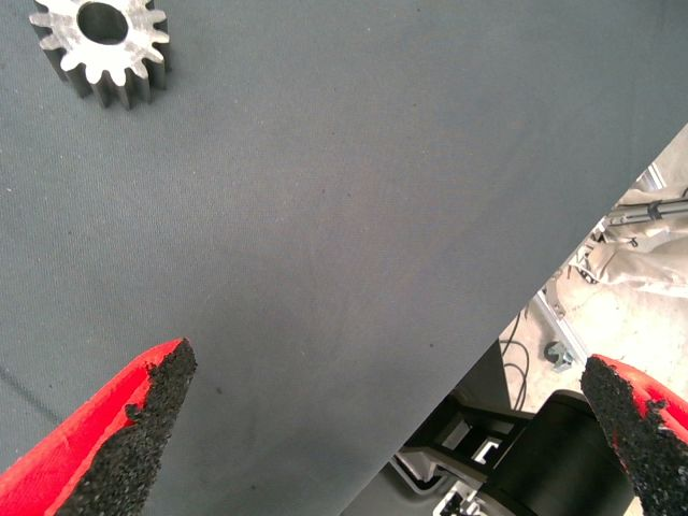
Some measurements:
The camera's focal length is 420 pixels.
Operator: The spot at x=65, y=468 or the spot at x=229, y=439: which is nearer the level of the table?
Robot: The spot at x=229, y=439
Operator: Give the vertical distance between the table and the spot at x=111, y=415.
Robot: 105 millimeters
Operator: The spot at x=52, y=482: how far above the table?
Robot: 114 millimeters
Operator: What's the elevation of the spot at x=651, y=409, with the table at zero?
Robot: 137 millimeters
